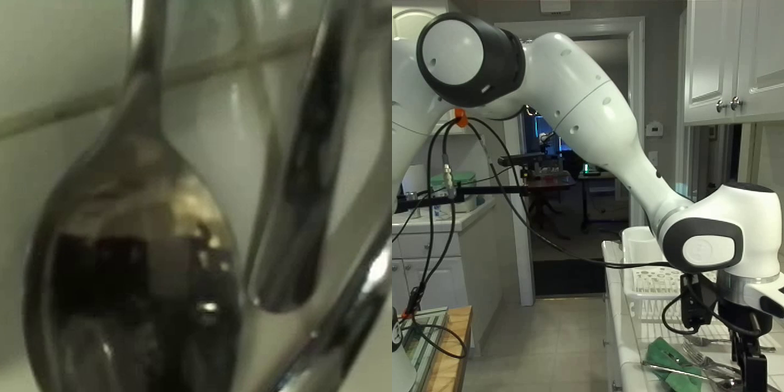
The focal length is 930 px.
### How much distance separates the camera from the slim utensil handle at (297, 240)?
0.168m

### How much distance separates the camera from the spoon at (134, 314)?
0.145m

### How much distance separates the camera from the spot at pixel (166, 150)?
0.150m

